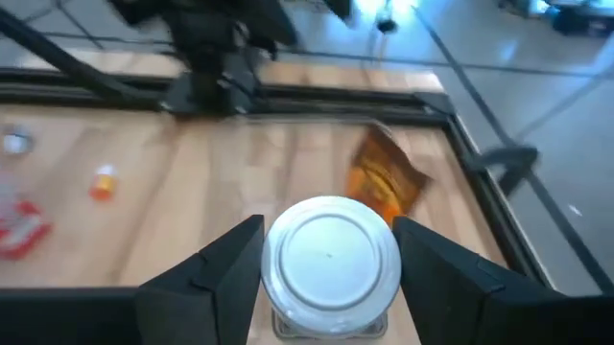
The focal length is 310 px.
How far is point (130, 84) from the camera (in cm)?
48.2
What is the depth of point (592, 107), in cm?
222.5
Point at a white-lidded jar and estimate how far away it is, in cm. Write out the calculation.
Pixel: (331, 257)
Opposite edges: (262, 267), (400, 267)
Size in pixels = 400 - 262 = 138 px
Real size: about 4.2 cm
Depth = focal length * real size / size in pixels = 310 * 4.2 / 138 = 9.4 cm
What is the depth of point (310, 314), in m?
0.09
